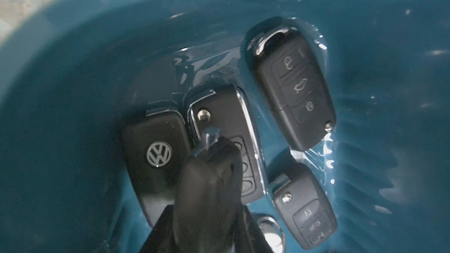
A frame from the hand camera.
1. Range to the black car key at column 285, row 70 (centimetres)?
10 centimetres
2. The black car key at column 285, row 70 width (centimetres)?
3 centimetres
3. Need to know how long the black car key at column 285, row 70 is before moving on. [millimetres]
67 millimetres
